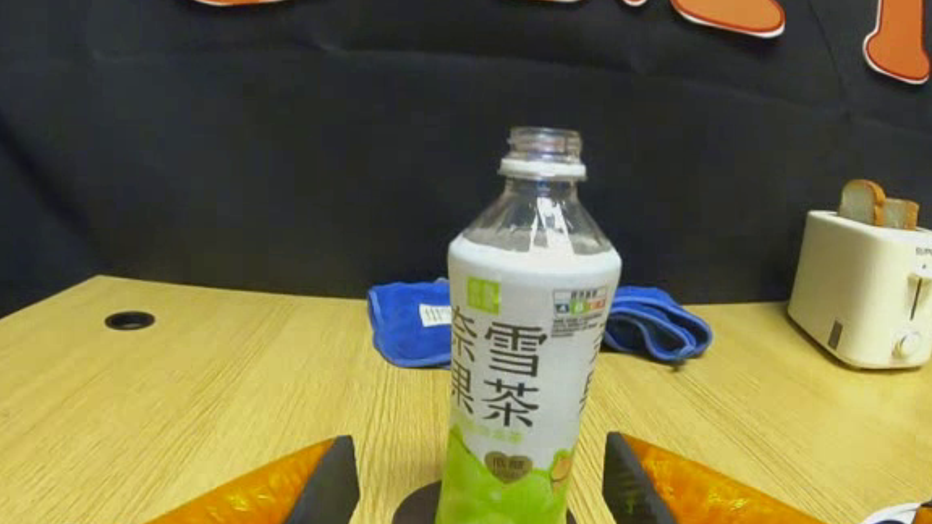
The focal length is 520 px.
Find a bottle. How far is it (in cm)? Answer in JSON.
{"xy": [529, 257], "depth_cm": 14.4}
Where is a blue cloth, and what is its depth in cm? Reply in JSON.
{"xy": [651, 330], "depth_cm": 44.1}
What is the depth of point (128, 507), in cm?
18.4
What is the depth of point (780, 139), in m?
0.550
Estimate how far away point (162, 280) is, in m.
0.563
